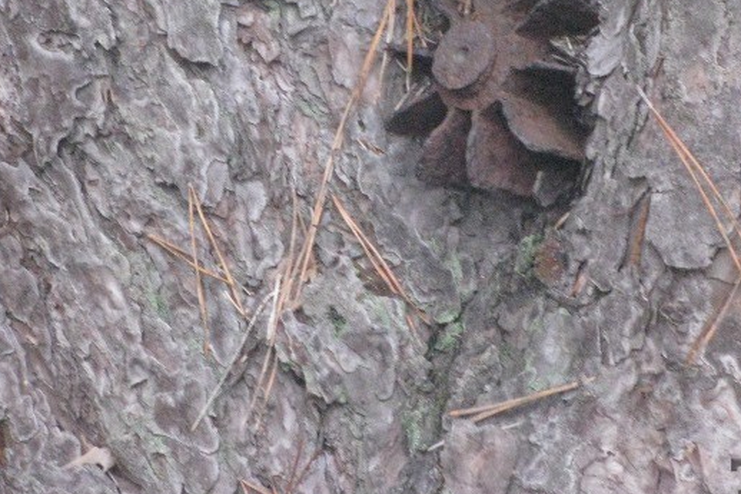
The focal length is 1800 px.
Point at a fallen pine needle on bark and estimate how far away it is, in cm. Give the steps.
Location: (515, 403)
Opposite edges: (448, 415), (592, 380)
Span in the image = √((592 - 448)² + (415 - 380)²) = 148 px
Physical span ≈ 5.7 cm
Distance = focal length · physical span / span in the image = 1800 · 5.7 / 148 = 69.3 cm
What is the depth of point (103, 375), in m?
0.710
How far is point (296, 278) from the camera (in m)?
0.709
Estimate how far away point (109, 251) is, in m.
0.705
